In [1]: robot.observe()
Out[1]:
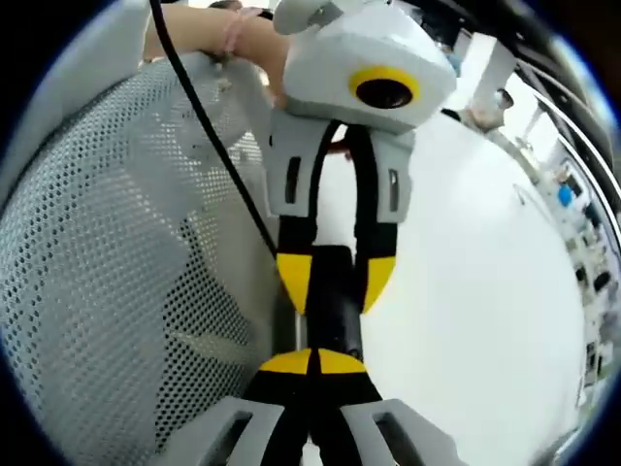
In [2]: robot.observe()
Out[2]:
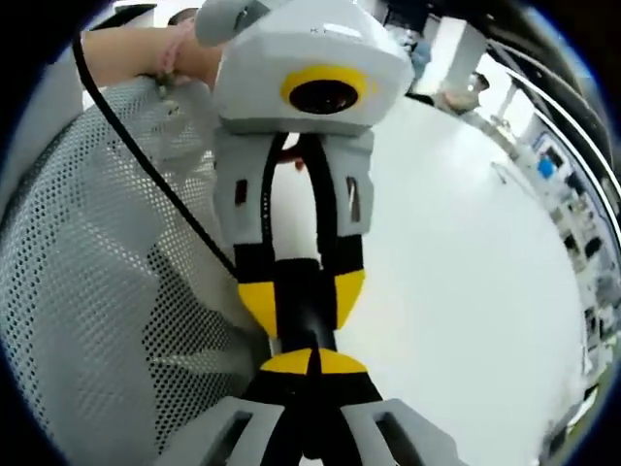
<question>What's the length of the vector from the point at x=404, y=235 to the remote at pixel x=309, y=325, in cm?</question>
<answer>13.3</answer>
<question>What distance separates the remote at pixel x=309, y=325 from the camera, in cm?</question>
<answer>12.9</answer>
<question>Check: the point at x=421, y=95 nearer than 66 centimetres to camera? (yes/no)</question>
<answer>no</answer>
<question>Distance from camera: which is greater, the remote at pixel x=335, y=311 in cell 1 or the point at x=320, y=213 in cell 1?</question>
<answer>point at x=320, y=213 in cell 1</answer>
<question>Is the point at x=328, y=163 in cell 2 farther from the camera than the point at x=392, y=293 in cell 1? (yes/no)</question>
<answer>no</answer>
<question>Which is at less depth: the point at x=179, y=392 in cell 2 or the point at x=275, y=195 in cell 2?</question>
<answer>point at x=179, y=392 in cell 2</answer>
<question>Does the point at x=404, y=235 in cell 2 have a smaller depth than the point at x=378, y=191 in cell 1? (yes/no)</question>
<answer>no</answer>
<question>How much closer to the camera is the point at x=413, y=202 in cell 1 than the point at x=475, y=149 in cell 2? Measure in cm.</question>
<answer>20.5</answer>
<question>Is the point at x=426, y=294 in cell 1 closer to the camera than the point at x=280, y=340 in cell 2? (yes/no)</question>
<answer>no</answer>
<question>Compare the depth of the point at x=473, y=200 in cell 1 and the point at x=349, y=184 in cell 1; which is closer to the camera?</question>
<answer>point at x=349, y=184 in cell 1</answer>
